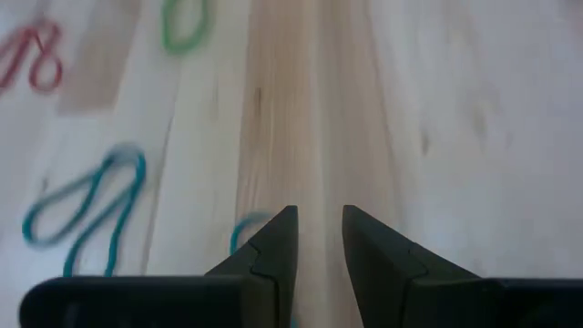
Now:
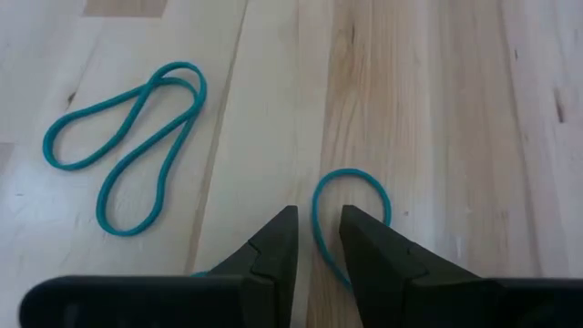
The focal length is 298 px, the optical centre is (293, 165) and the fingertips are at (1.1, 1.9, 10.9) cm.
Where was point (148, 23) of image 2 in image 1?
[104, 114]
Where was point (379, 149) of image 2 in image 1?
[281, 192]
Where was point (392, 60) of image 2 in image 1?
[290, 117]
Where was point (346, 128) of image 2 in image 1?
[255, 178]
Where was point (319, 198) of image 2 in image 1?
[238, 238]
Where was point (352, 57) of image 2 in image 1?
[259, 119]
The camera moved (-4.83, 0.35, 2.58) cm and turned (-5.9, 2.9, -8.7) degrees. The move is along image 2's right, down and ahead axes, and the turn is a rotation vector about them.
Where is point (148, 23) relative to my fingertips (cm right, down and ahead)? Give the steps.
Match in image 1: (104, 114)
Lens distortion: small
Without the rotation = (104, 114) rotated by (5.9, -2.9, 8.7) degrees = (89, 48)
Disparity in x = 89 − 148 = -59 px
Pixels from centre = 89 − 293 = -204 px
Depth = (focal length × move right − pixels from centre × move ahead) ÷ disparity = (298 × (-4.83) − (-204) × 2.58) ÷ (-59) = (-1439.34 − (-526.32)) ÷ (-59) = -913.02 ÷ (-59) = 15.5 cm
Right of the camera = (x − centre x) × depth ÷ focal length = (148 − 293) × 15.5 ÷ 298 = -7.5 cm
Down from the camera = (y − centre y) × depth ÷ focal length = (23 − 165) × 15.5 ÷ 298 = -7.4 cm
From the fingertips = (right, down, depth) − fingertips = (-7.5, -7.4, 15.5) − (1.1, 1.9, 10.9) = (-8.6, -9.3, 4.6) cm
Between the fingers? no
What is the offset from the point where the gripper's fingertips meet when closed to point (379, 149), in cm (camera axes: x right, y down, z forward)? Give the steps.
Match in image 1: (281, 192)
Lens distortion: small
Without the rotation = (281, 192) rotated by (5.9, -2.9, 8.7) degrees = (264, 158)
Disparity in x = 264 − 379 = -115 px
Pixels from centre = 264 − 293 = -29 px
Depth = (focal length × move right − pixels from centre × move ahead) ÷ disparity = (298 × (-4.83) − (-29) × 2.58) ÷ (-115) = (-1439.34 − (-74.82)) ÷ (-115) = -1364.52 ÷ (-115) = 11.9 cm
Right of the camera = (x − centre x) × depth ÷ focal length = (379 − 293) × 11.9 ÷ 298 = 3.4 cm
Down from the camera = (y − centre y) × depth ÷ focal length = (149 − 165) × 11.9 ÷ 298 = -0.6 cm
From the fingertips = (right, down, depth) − fingertips = (3.4, -0.6, 11.9) − (1.1, 1.9, 10.9) = (2.3, -2.5, 1.0) cm
Between the fingers? no
